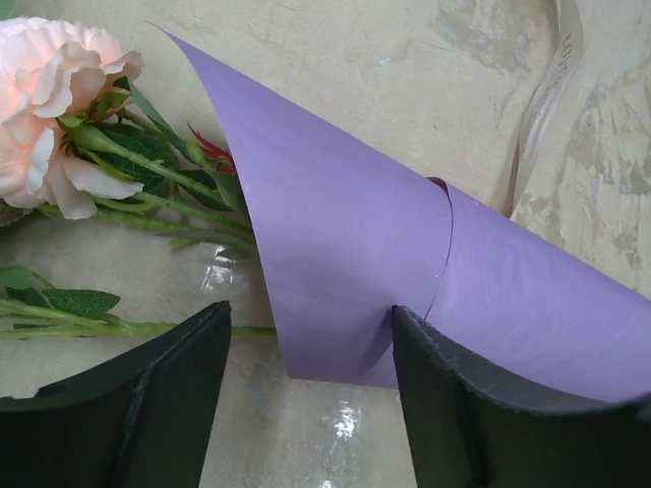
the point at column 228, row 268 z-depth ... 0.212 metres
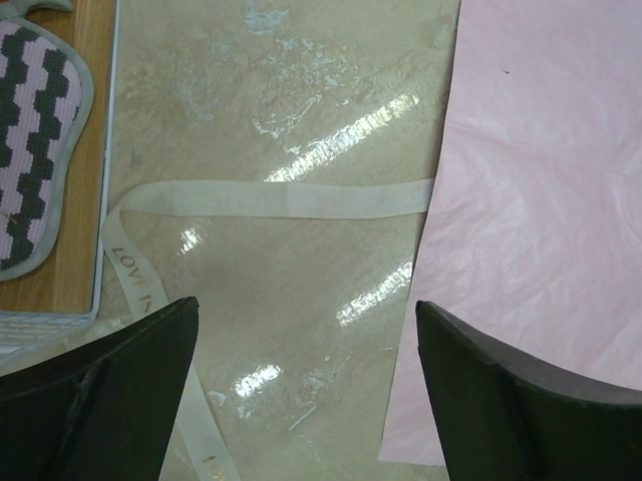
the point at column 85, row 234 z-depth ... 0.245 metres
